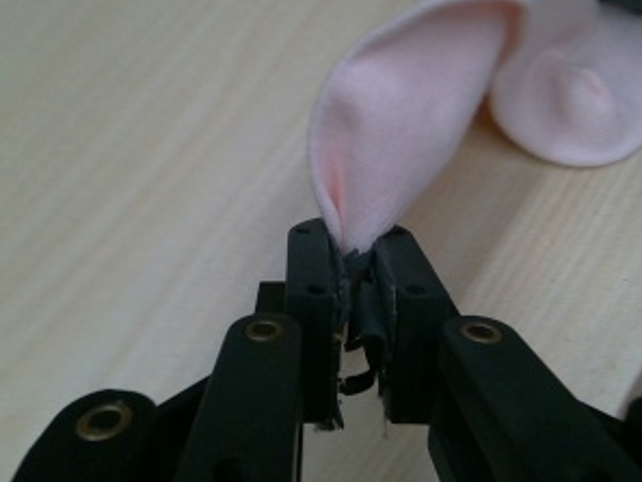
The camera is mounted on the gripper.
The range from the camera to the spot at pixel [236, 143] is 15.1 centimeters.
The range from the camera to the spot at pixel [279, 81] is 15.8 centimeters.
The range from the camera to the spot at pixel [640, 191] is 13.2 centimeters.
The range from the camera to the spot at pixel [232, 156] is 15.0 centimeters.
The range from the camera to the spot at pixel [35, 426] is 12.7 centimeters.
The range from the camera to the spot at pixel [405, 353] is 7.9 centimeters.
